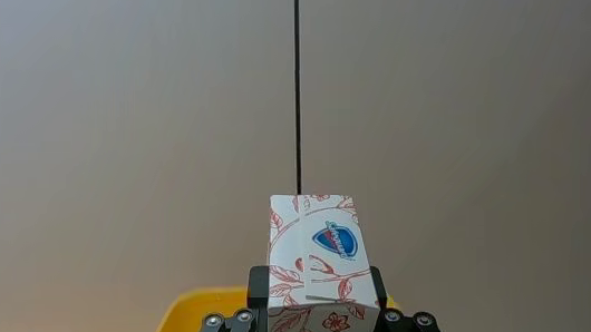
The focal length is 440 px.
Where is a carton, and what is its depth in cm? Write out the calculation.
Location: (322, 306)
Endpoints: (269, 284), (374, 287)
Apparent size = √((374 − 269)² + (287 − 284)²) = 105 px
Physical size ≈ 3.4 cm
Distance from the camera = focal length × physical size / apparent size = 440 × 3.4 / 105 = 14.2 cm
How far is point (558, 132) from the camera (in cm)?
42.1
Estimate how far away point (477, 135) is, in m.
0.421
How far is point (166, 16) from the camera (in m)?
0.383
